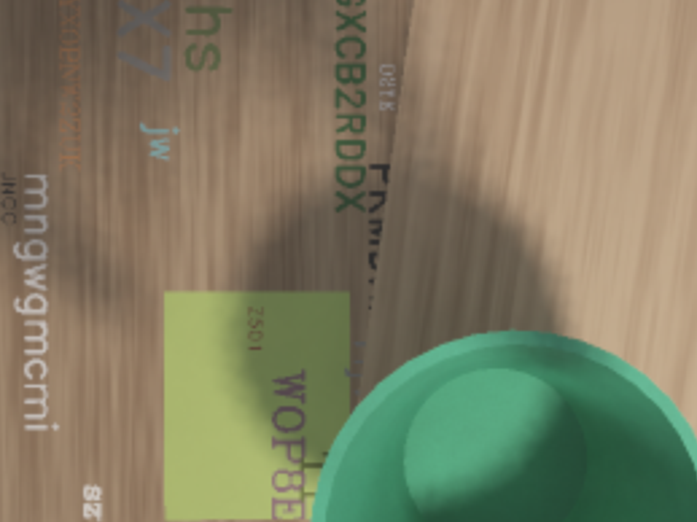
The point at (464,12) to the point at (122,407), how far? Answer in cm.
15.8 centimeters
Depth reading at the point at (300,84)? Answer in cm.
28.0 centimeters
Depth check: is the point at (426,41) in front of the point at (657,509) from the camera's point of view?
nope
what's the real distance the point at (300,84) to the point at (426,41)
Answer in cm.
4.0 centimeters
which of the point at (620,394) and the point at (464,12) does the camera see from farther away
the point at (464,12)
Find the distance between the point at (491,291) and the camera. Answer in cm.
27.0 centimeters
